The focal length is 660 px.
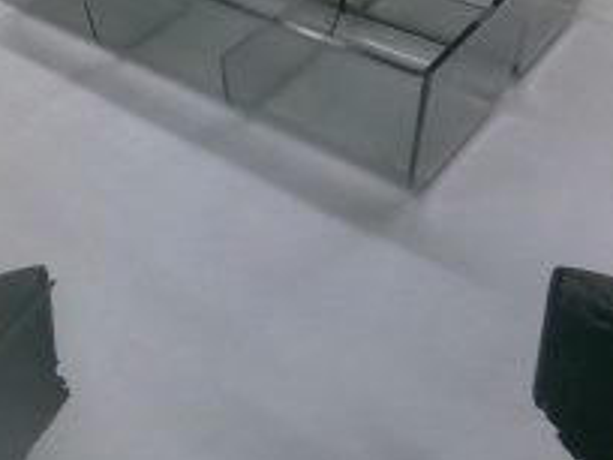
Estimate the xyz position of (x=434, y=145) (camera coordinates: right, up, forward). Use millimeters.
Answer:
(32, 21, 171)

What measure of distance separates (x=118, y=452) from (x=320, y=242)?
0.238 ft

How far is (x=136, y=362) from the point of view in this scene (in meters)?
0.149

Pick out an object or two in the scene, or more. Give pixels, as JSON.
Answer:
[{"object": "box", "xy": [283, 13]}]

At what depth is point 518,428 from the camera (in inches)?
5.45

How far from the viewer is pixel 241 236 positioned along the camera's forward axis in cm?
17.4

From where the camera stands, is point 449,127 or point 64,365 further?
point 449,127

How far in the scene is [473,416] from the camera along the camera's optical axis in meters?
0.140

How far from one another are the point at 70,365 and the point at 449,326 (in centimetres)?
8.9

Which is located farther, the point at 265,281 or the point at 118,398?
the point at 265,281

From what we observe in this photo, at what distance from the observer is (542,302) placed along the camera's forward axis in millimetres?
159

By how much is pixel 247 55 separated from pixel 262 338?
75mm

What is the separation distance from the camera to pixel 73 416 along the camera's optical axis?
5.50 inches

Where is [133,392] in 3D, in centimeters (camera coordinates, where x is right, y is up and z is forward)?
(-3.9, -3.7, 14.4)

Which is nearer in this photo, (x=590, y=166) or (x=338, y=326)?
(x=338, y=326)

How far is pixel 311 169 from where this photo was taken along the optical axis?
19.0cm

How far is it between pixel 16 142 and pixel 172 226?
2.63 inches

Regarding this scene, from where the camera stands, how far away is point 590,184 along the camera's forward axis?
18.4 cm
